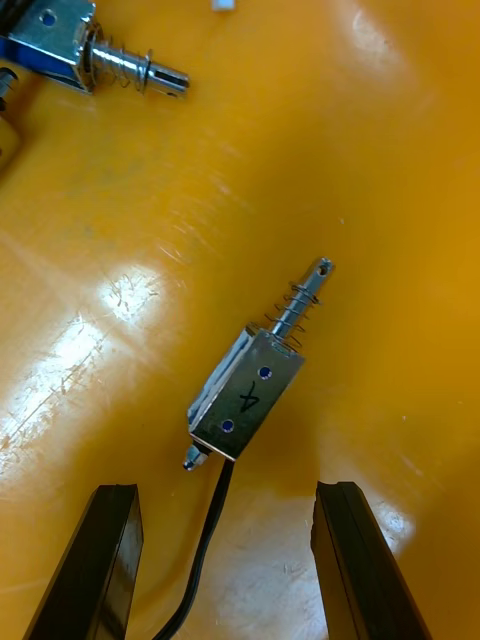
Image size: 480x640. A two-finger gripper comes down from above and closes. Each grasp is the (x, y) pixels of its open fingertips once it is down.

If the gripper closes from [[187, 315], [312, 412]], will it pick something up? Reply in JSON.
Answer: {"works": true}

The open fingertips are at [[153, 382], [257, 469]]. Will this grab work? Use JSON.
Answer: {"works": true}

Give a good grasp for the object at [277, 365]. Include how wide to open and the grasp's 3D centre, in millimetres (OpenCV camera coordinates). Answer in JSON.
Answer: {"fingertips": [[206, 304], [322, 381]], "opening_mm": 37, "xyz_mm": [9, 9, 102]}

